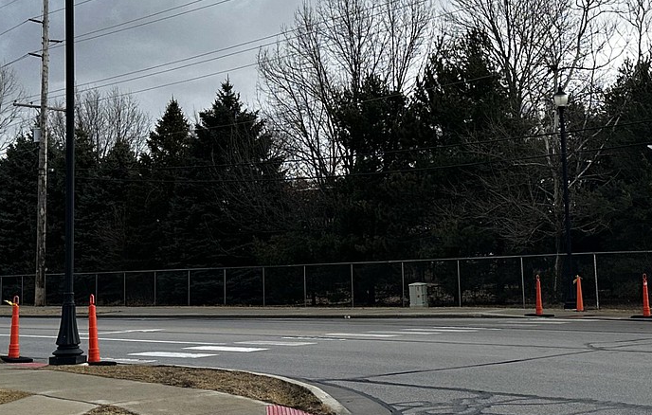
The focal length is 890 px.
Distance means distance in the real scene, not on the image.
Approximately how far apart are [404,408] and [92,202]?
167 ft

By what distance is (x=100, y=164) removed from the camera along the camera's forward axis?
59623 mm

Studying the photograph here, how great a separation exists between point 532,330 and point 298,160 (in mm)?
26769

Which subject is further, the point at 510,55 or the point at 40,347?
the point at 510,55

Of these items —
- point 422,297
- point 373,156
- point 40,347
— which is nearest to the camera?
point 40,347

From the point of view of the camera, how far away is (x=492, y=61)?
39.2 m

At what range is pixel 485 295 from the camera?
3396 cm

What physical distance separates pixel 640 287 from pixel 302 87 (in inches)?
853

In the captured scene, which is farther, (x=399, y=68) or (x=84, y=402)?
(x=399, y=68)

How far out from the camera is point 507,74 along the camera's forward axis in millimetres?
38619

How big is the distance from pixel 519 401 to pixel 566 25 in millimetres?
30500

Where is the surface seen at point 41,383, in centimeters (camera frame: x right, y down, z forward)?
(-383, 237, 1227)

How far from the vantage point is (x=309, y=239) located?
1632 inches

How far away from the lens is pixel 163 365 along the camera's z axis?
14959mm

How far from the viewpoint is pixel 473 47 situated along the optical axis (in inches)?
1544

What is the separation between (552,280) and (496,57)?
11599mm

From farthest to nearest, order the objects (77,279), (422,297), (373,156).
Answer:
(77,279) → (373,156) → (422,297)

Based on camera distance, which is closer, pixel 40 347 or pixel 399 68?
pixel 40 347

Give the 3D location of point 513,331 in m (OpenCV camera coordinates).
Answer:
(4.44, 2.94, 20.78)

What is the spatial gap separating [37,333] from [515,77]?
2324 cm

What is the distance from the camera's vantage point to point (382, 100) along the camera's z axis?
135 ft

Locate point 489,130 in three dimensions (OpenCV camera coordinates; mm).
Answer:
(6877, -3253, 36863)

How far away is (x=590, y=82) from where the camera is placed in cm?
3657
